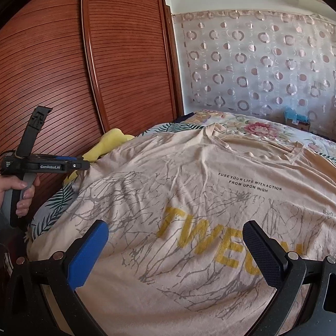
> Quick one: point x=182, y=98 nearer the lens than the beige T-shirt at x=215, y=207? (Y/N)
N
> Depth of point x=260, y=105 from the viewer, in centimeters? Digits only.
162.5
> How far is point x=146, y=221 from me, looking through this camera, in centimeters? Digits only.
23.2
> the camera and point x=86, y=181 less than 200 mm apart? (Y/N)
N
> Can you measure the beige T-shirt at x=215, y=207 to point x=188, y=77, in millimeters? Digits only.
2233
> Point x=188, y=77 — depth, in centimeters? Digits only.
200.5
